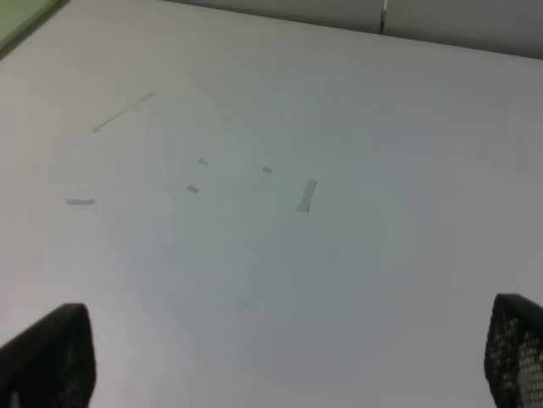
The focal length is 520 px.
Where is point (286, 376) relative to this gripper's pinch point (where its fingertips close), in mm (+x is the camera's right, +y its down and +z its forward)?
(7, 91, 244)

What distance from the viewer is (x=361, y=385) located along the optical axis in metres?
0.359

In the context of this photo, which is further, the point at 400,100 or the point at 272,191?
the point at 400,100

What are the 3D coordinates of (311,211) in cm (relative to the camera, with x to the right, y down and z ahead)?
(3.4, 0.6, 46.2)

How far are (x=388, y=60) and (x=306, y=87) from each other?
0.350 feet

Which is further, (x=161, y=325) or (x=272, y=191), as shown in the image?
(x=272, y=191)

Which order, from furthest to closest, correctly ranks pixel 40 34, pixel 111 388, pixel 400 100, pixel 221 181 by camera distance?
pixel 40 34
pixel 400 100
pixel 221 181
pixel 111 388

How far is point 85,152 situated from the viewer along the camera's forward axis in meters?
0.520

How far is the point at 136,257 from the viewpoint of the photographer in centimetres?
43.6

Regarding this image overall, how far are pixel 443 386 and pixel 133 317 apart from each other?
23.1cm

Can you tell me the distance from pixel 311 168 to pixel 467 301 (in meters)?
0.184

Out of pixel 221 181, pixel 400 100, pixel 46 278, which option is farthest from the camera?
pixel 400 100

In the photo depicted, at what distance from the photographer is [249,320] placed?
1.292 feet

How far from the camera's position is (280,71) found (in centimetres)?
59.9

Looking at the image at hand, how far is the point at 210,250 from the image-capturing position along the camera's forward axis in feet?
1.435

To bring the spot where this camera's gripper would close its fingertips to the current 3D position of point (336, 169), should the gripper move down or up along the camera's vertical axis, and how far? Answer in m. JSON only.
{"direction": "up", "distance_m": 0.064}

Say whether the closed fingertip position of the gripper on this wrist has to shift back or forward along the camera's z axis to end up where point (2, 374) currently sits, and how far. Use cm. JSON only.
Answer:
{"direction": "back", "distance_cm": 2.9}

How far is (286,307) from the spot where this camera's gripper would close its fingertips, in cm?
28.5

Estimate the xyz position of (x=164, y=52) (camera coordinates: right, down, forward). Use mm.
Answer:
(-133, -186, 633)

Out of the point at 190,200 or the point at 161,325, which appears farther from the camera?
the point at 190,200

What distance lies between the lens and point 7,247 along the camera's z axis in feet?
1.466

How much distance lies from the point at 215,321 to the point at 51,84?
36.8cm

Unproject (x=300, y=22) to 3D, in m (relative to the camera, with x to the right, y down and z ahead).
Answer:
(0.035, -0.235, 0.672)

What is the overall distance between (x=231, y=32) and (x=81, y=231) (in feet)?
1.095

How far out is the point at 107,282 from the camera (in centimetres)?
42.1

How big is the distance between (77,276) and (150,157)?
14.2cm

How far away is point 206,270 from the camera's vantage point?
1.392ft
